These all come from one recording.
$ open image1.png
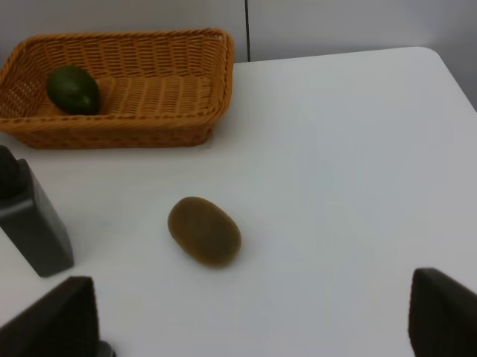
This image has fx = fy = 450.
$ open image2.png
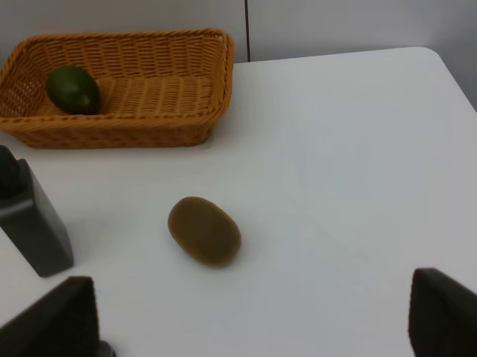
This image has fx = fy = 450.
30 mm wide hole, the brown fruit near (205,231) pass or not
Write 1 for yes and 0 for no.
0
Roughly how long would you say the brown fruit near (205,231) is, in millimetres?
82 mm
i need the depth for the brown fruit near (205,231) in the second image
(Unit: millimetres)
425 mm
